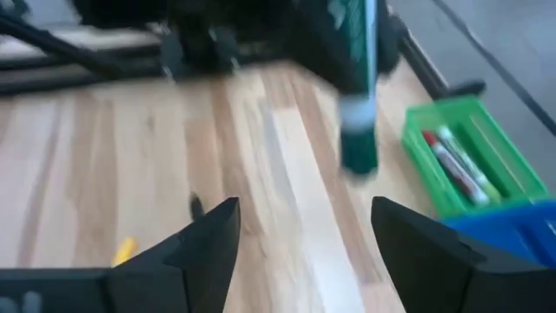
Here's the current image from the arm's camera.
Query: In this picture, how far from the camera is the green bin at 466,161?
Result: 37.6 cm
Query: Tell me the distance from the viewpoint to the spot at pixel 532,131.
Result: 157.6 cm
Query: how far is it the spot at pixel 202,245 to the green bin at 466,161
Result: 41.0 cm
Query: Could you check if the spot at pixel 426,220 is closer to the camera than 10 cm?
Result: yes
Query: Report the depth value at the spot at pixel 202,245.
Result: 6.8 cm
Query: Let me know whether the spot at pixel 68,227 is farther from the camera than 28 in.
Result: no
